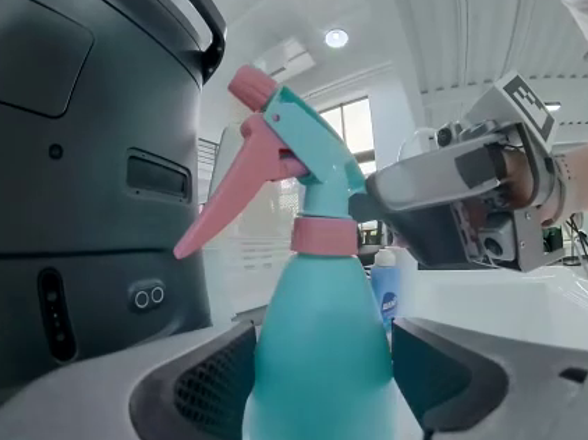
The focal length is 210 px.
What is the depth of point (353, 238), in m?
0.087
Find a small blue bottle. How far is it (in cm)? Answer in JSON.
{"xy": [386, 286], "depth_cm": 26.1}
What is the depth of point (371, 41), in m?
3.810
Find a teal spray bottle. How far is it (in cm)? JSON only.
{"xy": [323, 383], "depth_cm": 6.4}
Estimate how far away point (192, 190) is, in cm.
32.8
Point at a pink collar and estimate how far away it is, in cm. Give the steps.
Location: (323, 236)
Edges: (293, 235), (357, 237)
Size in pixels = sqrt((357 - 293)^2 + (237 - 235)^2) = 64 px
Physical size: about 2.7 cm
Depth = focal length * physical size / size in pixels = 210 * 2.7 / 64 = 8.9 cm
